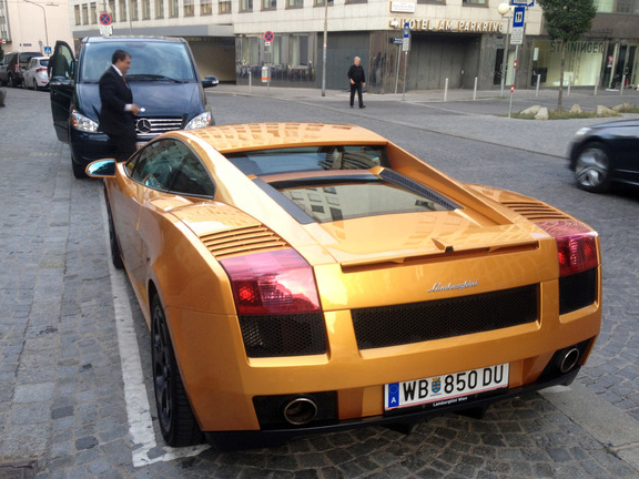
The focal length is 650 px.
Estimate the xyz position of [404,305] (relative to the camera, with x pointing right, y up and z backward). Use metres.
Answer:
(0.32, -0.25, -2.46)

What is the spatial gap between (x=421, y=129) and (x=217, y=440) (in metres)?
15.7

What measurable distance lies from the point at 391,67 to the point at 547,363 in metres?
33.9

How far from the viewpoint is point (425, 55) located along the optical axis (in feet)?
124

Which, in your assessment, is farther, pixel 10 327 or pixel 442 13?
pixel 442 13

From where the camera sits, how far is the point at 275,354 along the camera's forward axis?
2405mm

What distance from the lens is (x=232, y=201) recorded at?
3.09 meters

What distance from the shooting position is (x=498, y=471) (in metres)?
2.84

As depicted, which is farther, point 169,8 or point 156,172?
point 169,8

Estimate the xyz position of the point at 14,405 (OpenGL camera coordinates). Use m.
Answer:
(-1.61, -0.88, -3.43)

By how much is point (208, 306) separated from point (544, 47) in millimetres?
43184

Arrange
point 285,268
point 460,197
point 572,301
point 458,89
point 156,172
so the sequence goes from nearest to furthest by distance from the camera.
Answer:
1. point 285,268
2. point 572,301
3. point 460,197
4. point 156,172
5. point 458,89

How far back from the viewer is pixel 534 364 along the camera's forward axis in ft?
9.10

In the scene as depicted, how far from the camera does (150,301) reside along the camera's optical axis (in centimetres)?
327

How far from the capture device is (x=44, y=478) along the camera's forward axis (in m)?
2.81

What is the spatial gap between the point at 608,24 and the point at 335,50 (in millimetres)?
18225

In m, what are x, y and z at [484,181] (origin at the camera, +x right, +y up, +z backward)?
(2.50, 0.89, -9.91)

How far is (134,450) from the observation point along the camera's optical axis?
118 inches

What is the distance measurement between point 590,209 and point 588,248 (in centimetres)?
566

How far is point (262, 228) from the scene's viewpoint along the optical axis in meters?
2.74

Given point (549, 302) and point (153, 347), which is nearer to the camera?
point (549, 302)

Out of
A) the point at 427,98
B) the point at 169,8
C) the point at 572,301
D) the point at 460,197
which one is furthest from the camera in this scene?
the point at 169,8

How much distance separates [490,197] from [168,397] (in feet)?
6.58
